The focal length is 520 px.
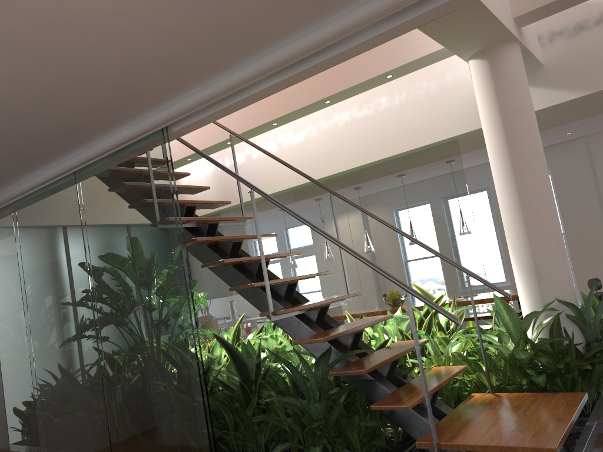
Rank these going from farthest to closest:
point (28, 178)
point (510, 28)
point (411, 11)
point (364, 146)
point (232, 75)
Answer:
point (364, 146) → point (28, 178) → point (510, 28) → point (232, 75) → point (411, 11)

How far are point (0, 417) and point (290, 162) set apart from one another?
338cm

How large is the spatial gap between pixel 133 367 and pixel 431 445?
1.78m

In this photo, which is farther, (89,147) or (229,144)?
(229,144)

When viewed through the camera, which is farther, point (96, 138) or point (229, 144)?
point (229, 144)

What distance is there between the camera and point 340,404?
2495mm

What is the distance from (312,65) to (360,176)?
269 centimetres

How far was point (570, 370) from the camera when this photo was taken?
2830 millimetres

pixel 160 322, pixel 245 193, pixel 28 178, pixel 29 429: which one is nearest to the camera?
pixel 160 322

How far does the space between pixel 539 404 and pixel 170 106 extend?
2370mm

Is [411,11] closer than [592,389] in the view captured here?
Yes

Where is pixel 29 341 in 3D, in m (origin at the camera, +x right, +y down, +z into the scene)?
(-2.01, 0.86, 3.87)

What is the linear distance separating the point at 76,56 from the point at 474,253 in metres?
3.40

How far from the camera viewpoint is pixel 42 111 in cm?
255

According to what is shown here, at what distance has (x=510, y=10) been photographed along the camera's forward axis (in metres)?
3.29

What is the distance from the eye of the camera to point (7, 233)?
4113 mm

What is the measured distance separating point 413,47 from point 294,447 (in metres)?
2.73

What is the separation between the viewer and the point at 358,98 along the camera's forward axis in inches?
190

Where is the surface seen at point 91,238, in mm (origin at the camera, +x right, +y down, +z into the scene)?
(-1349, 81, 3355)

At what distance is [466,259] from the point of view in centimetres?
441

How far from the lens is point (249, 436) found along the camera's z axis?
2914 mm

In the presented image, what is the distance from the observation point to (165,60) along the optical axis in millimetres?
2238

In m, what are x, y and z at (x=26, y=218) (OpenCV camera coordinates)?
(-2.03, -0.05, 3.85)
